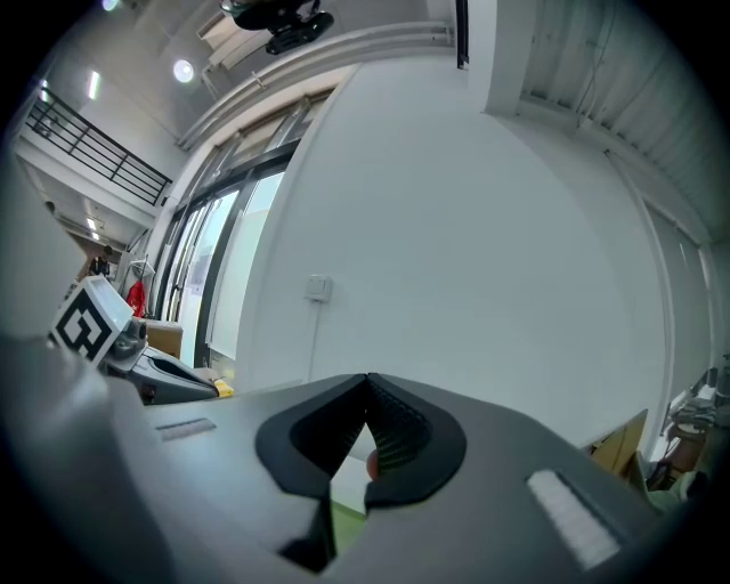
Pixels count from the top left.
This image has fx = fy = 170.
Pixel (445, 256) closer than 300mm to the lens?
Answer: Nope
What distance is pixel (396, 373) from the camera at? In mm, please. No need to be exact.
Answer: 483
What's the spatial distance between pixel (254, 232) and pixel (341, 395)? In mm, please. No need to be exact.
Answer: 1607
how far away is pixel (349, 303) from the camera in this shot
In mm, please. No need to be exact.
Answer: 572
